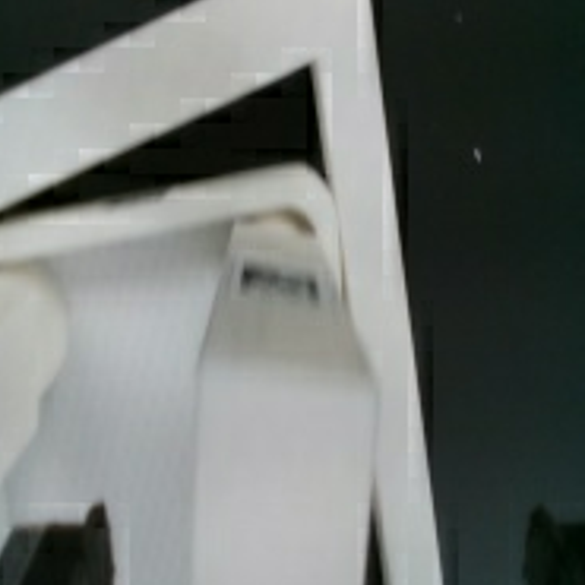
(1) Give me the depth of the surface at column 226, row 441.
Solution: Approximately 8.4 centimeters.
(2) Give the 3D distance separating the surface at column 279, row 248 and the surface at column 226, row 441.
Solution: Approximately 8.0 centimeters.
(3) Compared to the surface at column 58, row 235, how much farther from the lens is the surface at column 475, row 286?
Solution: Approximately 3.4 centimeters.
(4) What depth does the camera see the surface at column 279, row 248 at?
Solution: Approximately 16.0 centimeters.
